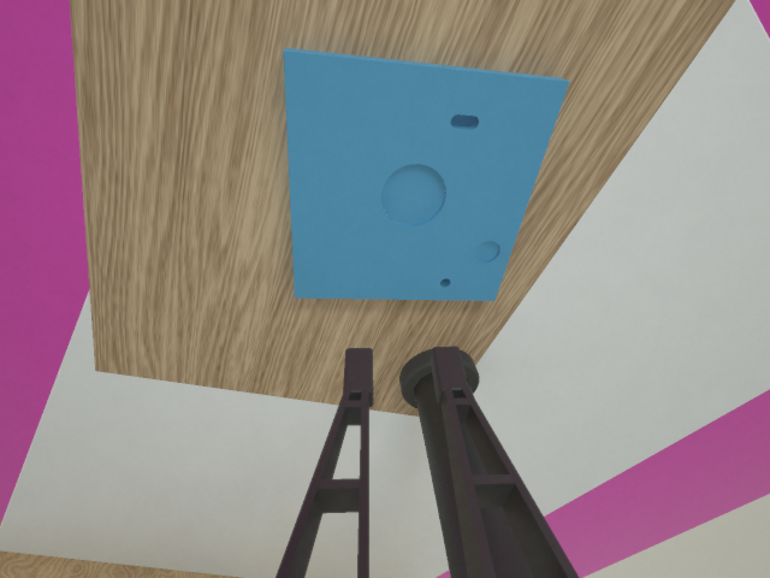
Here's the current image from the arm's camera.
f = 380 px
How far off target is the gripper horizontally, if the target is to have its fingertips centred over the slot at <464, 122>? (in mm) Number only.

77

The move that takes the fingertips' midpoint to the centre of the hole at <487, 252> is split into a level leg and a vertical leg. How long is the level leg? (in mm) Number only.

128

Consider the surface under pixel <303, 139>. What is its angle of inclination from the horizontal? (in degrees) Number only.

0

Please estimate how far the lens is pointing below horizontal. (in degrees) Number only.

53

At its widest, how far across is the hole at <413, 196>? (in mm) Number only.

51

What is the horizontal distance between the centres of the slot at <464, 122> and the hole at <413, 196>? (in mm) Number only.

63

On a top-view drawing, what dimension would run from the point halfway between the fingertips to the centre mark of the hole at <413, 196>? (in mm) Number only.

42

